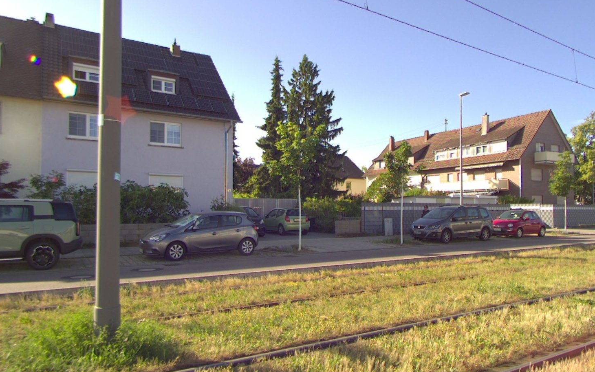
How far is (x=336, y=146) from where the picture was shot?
159 feet

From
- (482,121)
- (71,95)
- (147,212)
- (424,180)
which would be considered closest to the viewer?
(147,212)

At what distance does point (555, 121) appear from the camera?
45.6m

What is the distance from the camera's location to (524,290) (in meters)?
7.29

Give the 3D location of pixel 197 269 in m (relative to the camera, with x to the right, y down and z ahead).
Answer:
(-2.54, 2.03, 9.98)

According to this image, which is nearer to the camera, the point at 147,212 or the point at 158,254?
the point at 158,254

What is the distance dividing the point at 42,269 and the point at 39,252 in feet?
1.50

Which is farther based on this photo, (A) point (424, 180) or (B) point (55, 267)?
(A) point (424, 180)

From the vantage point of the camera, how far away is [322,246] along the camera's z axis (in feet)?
51.8

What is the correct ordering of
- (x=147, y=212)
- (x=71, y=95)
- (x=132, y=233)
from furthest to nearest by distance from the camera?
1. (x=71, y=95)
2. (x=147, y=212)
3. (x=132, y=233)

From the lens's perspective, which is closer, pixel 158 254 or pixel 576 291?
pixel 576 291

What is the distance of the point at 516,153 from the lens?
138 ft

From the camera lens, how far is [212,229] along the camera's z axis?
1308 cm

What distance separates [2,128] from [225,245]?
12.7 metres

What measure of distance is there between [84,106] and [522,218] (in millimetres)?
24039

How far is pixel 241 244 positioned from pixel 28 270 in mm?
6200

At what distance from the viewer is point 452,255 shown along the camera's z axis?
1239 centimetres

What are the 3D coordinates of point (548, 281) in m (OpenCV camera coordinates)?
(5.12, 1.88, 8.36)

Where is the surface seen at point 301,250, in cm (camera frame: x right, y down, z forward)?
(14, 227, 1461)

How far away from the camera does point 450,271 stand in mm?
9397

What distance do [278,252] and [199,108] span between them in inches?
470

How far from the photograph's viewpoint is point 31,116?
18.6 m

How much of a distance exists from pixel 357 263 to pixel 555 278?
423 centimetres
